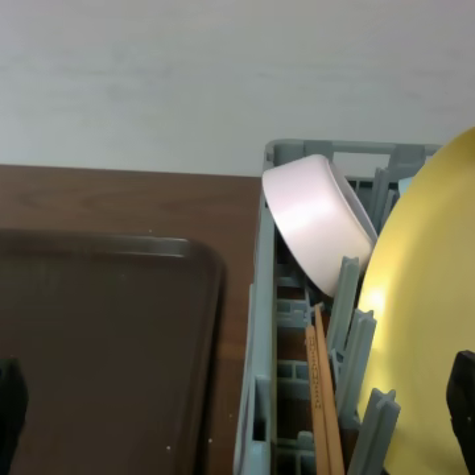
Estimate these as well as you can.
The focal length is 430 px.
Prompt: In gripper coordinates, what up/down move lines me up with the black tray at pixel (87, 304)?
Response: Go 13.5cm down.

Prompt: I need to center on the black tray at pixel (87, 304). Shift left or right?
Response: For the black tray, it's left.

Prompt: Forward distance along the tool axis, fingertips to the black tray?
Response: 23.7cm along the approach axis.

